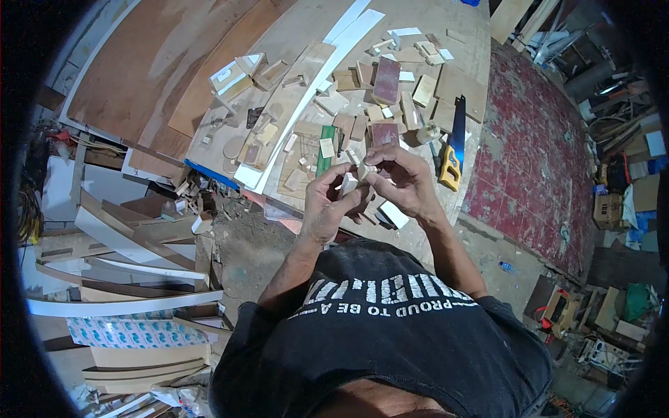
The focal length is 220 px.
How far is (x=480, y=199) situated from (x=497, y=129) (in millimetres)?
651

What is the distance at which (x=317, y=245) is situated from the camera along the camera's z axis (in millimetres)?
330

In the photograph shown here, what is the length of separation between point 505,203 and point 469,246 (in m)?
0.479

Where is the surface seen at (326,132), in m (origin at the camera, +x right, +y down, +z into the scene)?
(-0.072, -0.300, 0.723)

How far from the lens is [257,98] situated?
0.729 meters

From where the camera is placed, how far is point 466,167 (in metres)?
0.752

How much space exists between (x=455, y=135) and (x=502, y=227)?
45.84 inches

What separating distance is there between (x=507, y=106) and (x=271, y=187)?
2.042m

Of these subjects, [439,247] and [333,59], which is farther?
[333,59]

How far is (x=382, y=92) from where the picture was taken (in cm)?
68.3

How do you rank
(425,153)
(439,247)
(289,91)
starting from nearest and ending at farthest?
(439,247) → (289,91) → (425,153)

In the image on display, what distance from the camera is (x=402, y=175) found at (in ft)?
1.066

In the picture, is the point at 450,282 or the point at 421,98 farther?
the point at 421,98

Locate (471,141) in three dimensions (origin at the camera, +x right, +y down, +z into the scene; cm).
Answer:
(52.5, -31.2, 75.0)

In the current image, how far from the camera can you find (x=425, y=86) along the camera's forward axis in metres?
0.726

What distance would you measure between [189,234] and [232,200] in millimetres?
460

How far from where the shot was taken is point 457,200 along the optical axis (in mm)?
753

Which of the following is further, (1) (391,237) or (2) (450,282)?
(1) (391,237)

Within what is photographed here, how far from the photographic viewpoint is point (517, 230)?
1417 millimetres

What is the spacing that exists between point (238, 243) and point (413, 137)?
135.6cm

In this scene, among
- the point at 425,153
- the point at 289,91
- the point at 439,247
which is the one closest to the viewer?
the point at 439,247

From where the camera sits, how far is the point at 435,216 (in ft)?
0.996

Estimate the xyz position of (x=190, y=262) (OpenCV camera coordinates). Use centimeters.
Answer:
(-126.1, 37.7, 137.5)
